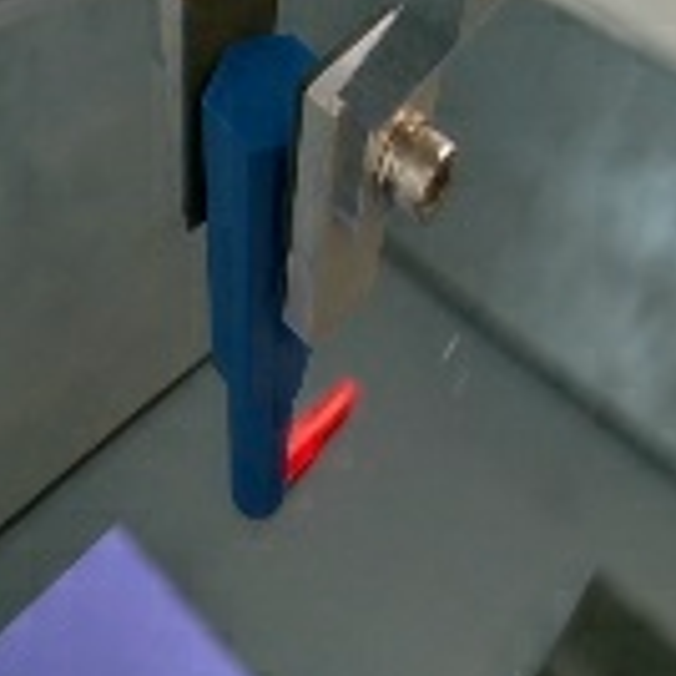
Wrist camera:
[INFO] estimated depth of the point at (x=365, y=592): 489 millimetres
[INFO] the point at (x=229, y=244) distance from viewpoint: 139 millimetres
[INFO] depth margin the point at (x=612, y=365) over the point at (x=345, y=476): 92 millimetres
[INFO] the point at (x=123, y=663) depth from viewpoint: 365 millimetres
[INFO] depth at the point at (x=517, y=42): 693 millimetres
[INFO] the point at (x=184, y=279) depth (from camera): 560 millimetres
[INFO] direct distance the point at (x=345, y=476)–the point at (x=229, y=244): 411 millimetres
